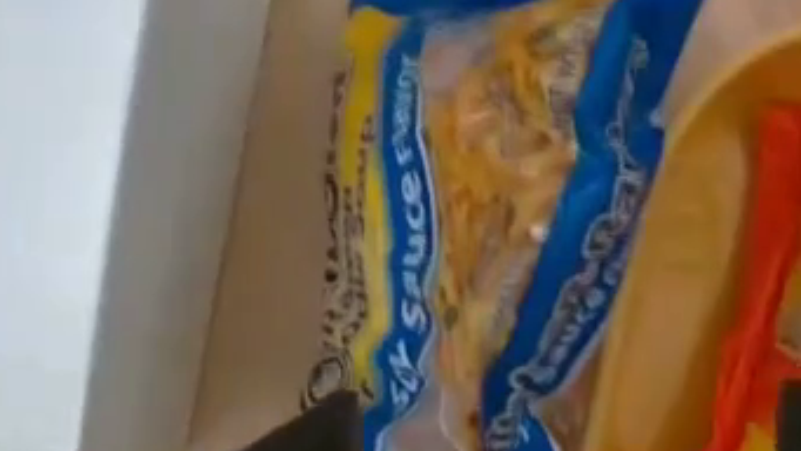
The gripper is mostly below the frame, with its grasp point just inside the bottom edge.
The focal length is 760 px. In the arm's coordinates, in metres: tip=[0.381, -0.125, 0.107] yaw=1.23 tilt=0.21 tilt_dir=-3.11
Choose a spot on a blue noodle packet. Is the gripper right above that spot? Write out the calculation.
Blue noodle packet: pixel (508, 292)
Spot straight below the gripper: (569, 384)
Gap right in the image ≈ -0.011 m
Gap up in the image ≈ 0.016 m
Image right, in the arm's axes = (cos(yaw), sin(yaw)) = (cos(1.23), sin(1.23)) = (0.334, 0.942)
Image up, in the arm's axes = (-sin(yaw), cos(yaw)) = (-0.942, 0.334)
Move = gap right * image right + gap up * image up = -0.011 * (0.334, 0.942) + 0.016 * (-0.942, 0.334) = (-0.019, -0.005) m
Target = tip + move = (0.381, -0.125) + (-0.019, -0.005) = (0.362, -0.130) m
Length of the move = sqrt((-0.019)^2 + (-0.005)^2) = 0.01965 m
Lined up (within 0.02 m)? 0.01965 < 0.02, so yes
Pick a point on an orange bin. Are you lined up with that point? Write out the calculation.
Orange bin: pixel (649, 445)
Spot straight below the gripper: (569, 384)
Gap right in the image ≈ 0.026 m
Gap up in the image ≈ -0.043 m
Image right, in the arm's axes = (cos(yaw), sin(yaw)) = (cos(1.23), sin(1.23)) = (0.334, 0.942)
Image up, in the arm's axes = (-sin(yaw), cos(yaw)) = (-0.942, 0.334)
Move = gap right * image right + gap up * image up = 0.026 * (0.334, 0.942) + (-0.043) * (-0.942, 0.334) = (0.049, 0.010) m
Target = tip + move = (0.381, -0.125) + (0.049, 0.010) = (0.430, -0.115) m
Length of the move = sqrt(0.049^2 + 0.010^2) = 0.050 m
Lined up (within 0.02 m)? 0.050 >= 0.02, so no
